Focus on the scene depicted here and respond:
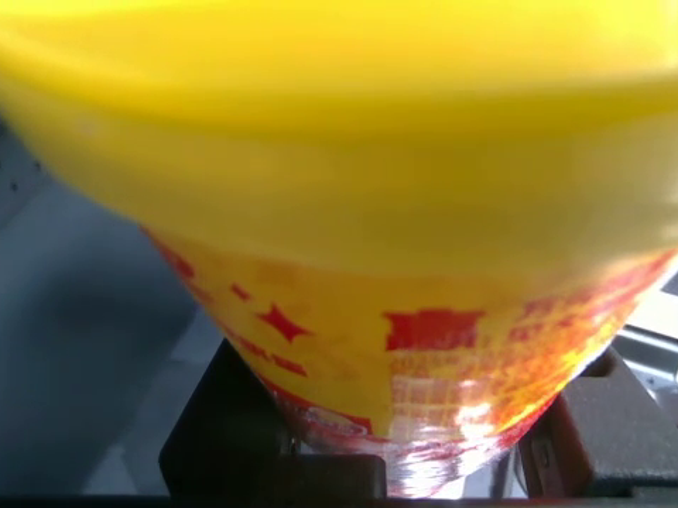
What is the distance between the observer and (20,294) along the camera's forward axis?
0.314 m

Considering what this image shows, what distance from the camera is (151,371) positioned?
0.291m

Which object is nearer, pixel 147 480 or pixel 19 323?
pixel 147 480

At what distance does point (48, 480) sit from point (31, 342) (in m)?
0.088

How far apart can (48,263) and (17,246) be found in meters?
0.027

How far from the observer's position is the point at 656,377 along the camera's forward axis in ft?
1.219

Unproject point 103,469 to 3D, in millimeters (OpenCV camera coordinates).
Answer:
(-130, 120, 258)

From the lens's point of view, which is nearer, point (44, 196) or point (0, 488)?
point (0, 488)

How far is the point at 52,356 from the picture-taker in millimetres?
293

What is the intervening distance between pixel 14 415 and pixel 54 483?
4.9 centimetres

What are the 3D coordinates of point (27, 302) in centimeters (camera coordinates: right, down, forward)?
(-20.5, 3.2, 31.1)

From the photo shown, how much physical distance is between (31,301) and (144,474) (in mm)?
142

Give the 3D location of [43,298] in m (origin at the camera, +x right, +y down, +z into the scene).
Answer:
(-0.196, 0.030, 0.313)

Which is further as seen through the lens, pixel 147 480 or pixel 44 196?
pixel 44 196

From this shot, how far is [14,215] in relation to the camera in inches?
13.82

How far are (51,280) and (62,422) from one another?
10.1cm

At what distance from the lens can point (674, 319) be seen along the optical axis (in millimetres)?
381

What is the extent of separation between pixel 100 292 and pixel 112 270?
0.71 inches

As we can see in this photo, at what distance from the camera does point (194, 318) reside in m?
0.313

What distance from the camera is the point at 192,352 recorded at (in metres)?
0.300

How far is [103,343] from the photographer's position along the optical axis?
0.982 feet
